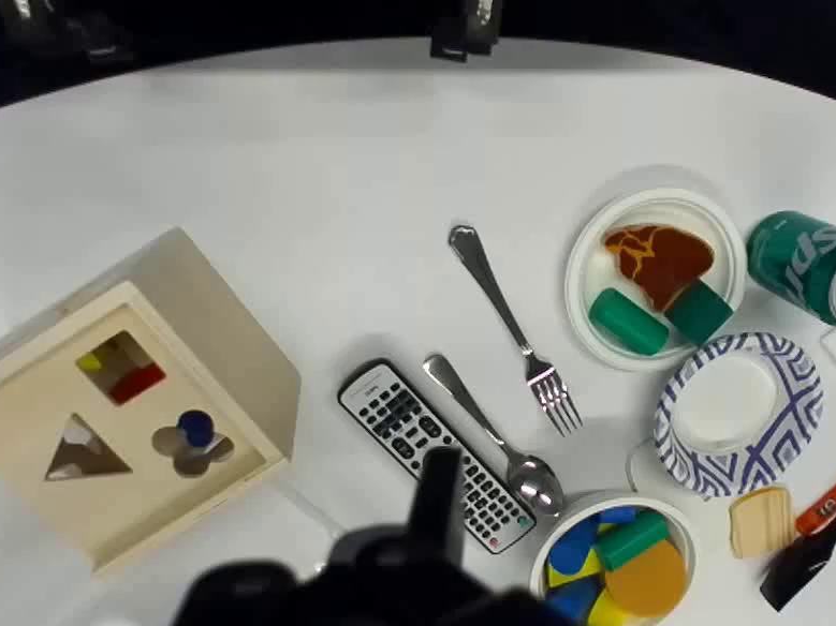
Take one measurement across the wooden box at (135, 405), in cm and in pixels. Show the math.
Real size ≈ 18.2 cm
Edge pixels: (12, 489), (258, 322)
Size in the image = √((258 - 12)² + (489 - 322)²) = 297 px
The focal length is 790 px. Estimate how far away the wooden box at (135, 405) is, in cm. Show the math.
Depth = focal length × real size / size in the image = 790 × 18.2 / 297 = 48.4 cm
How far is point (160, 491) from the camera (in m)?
0.481
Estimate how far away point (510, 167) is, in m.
0.579
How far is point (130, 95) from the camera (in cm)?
50.8
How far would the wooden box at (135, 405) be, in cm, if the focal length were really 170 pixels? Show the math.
Depth = focal length × real size / size in the image = 170 × 18.2 / 297 = 10.4 cm
